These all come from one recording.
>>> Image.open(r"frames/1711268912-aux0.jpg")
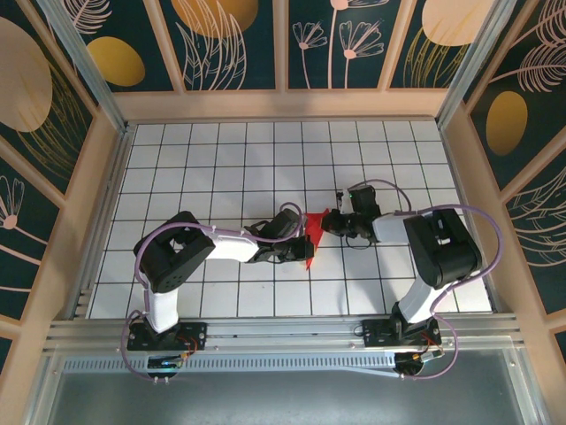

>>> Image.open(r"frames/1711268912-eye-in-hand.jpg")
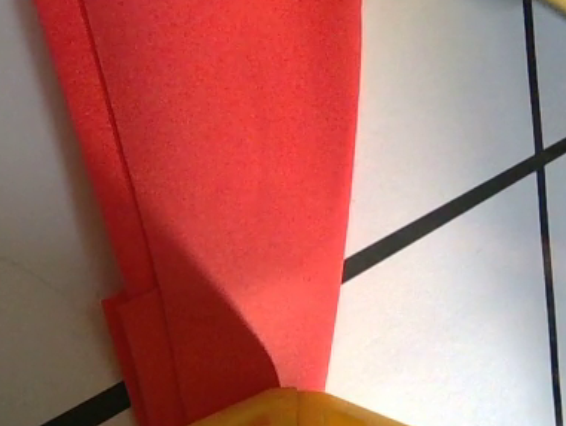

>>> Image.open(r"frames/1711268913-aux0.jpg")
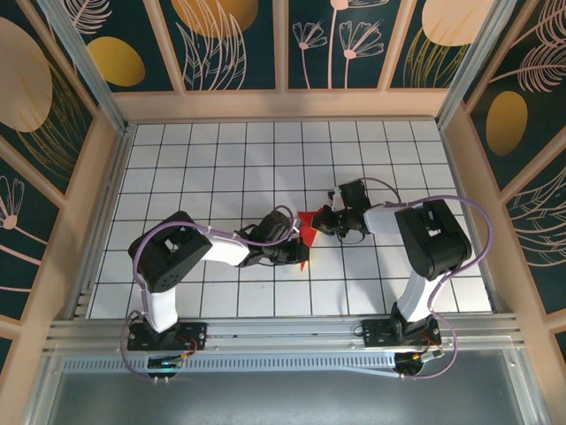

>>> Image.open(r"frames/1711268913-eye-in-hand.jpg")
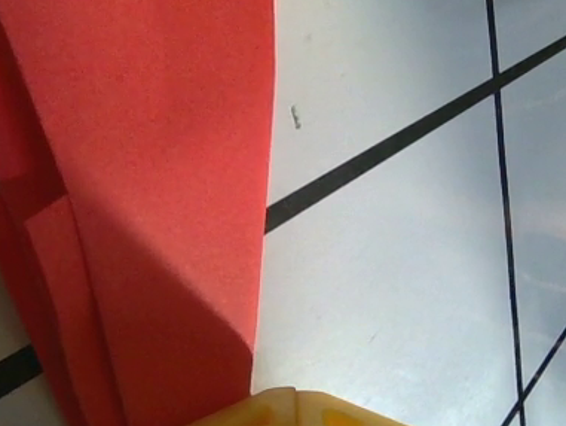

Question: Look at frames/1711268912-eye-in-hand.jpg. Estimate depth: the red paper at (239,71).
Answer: 8.2 cm

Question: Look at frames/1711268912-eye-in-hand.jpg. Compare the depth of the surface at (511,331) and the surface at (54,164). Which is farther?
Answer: The surface at (511,331)

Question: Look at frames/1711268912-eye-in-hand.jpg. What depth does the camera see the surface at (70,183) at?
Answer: 7.1 cm

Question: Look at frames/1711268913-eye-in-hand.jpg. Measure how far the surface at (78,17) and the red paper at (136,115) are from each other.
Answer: 1.2 cm

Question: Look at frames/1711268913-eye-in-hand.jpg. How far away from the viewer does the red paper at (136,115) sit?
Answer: 6.9 cm

